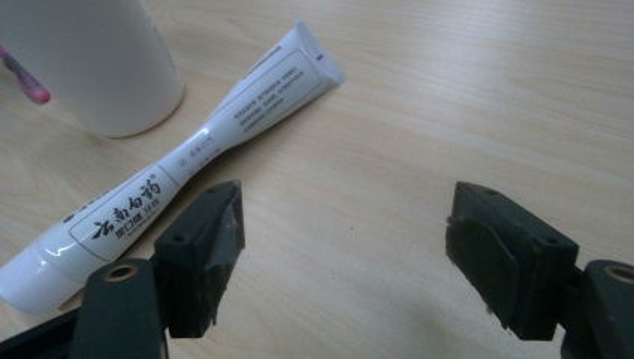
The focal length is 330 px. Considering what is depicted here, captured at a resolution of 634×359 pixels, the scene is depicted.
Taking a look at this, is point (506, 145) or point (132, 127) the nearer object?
point (506, 145)

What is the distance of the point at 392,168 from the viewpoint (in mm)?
169

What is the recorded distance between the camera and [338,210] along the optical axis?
0.159 meters

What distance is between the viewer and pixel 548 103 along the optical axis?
0.597ft

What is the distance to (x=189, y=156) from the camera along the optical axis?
0.153m

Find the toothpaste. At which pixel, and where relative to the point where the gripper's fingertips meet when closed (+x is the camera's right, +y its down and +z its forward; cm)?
[186,150], offset (-7.0, -2.2, 4.1)

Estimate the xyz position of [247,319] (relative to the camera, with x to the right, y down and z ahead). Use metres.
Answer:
(-0.028, 0.057, 0.132)

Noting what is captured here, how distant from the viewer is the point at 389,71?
0.216 metres

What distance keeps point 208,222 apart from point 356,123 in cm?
13.3

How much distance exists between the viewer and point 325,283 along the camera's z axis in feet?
0.453

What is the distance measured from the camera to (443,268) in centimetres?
13.6

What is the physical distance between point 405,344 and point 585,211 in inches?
3.96

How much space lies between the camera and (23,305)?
12.8cm

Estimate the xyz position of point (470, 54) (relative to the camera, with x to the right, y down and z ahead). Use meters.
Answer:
(0.104, -0.084, 0.216)

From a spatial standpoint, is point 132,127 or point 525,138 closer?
point 525,138

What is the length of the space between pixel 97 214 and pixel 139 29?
0.345ft

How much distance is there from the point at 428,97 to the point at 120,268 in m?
0.183

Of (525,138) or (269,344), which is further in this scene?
(525,138)
